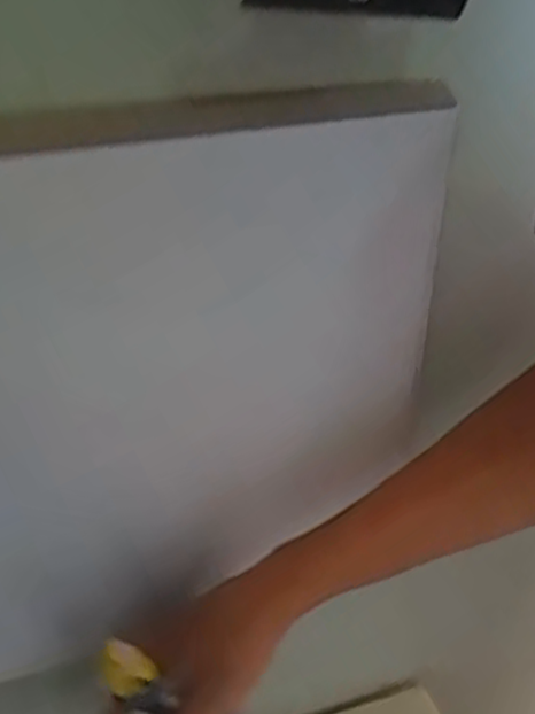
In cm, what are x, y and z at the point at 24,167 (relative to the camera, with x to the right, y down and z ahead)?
(-10.6, -8.3, 35.6)

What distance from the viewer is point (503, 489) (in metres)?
0.463

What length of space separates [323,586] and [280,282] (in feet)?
0.565

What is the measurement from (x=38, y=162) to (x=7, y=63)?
6.1 cm

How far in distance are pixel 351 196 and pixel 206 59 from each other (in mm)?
103

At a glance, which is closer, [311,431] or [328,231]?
[328,231]

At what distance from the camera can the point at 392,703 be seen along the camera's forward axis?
73.4cm

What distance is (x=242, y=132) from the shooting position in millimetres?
383

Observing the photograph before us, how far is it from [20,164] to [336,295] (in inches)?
7.20

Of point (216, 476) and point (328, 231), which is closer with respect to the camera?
point (328, 231)

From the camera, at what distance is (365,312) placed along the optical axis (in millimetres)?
462

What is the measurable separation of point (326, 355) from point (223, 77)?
6.47 inches

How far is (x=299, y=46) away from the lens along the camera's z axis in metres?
0.391

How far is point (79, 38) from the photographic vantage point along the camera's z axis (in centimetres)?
40.5

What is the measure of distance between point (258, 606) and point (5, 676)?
189mm

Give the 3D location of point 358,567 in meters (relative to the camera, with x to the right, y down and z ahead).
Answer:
(0.051, 0.118, 0.469)

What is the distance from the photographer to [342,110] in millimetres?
400

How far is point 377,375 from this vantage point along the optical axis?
1.579 ft

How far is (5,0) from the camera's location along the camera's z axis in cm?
33.2

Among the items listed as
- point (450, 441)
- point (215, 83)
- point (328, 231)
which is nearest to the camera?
point (215, 83)

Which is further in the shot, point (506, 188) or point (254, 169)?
point (506, 188)

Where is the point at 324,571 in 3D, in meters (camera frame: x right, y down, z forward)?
(0.032, 0.119, 0.466)

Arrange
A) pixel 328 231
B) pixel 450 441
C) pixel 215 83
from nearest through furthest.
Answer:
1. pixel 215 83
2. pixel 328 231
3. pixel 450 441
